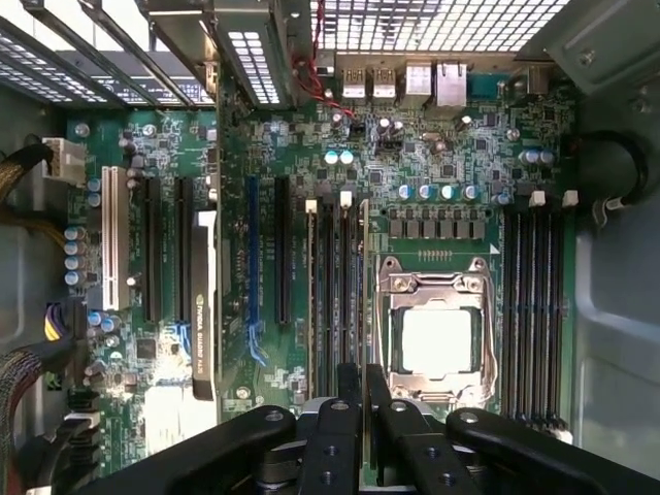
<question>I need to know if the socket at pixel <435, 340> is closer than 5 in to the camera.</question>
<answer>no</answer>
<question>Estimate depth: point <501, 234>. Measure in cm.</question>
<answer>Estimated at 25.7 cm.</answer>
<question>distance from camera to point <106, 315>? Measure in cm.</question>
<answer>Point <106, 315> sits about 25.3 cm away.</answer>
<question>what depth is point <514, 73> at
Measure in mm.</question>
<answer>About 240 mm from the camera.</answer>
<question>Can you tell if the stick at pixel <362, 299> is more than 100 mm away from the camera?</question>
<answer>yes</answer>
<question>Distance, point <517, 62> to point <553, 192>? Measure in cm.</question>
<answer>Roughly 8.3 cm.</answer>
